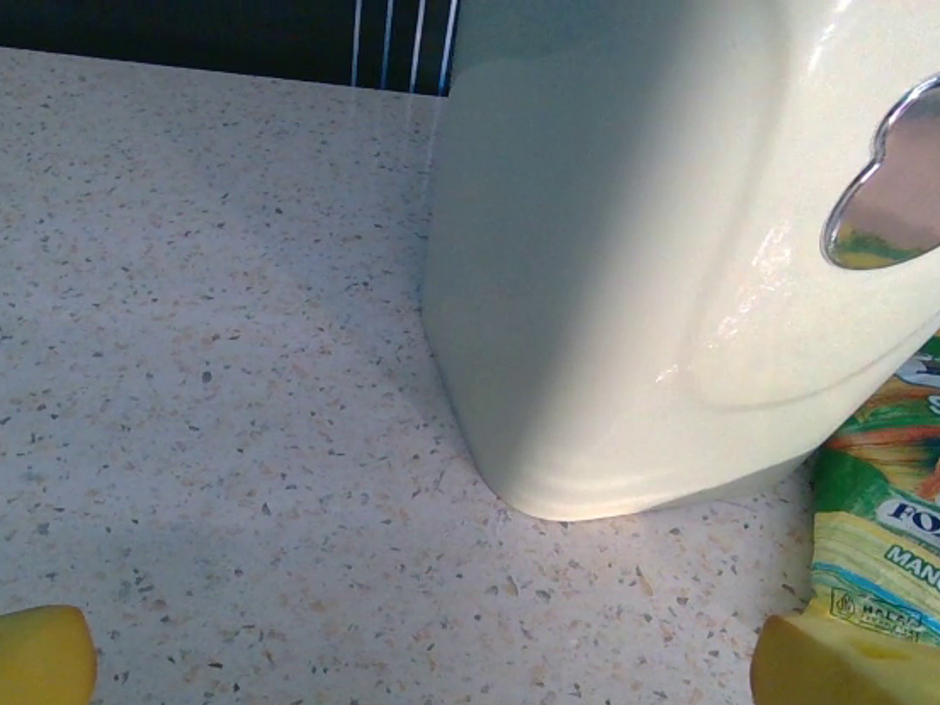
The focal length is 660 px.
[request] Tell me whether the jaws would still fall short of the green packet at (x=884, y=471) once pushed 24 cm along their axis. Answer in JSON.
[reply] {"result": false}
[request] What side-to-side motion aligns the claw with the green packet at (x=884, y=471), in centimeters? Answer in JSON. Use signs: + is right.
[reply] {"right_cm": 14.2}
